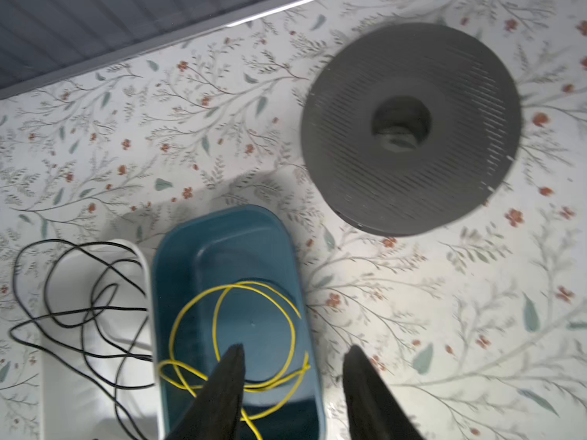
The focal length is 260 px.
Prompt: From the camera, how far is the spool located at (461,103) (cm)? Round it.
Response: roughly 24 centimeters

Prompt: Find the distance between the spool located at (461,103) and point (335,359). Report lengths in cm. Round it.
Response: roughly 28 centimeters

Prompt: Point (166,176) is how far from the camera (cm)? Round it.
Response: roughly 39 centimeters

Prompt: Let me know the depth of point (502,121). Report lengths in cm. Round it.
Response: roughly 23 centimeters

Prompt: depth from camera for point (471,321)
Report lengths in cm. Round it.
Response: roughly 27 centimeters

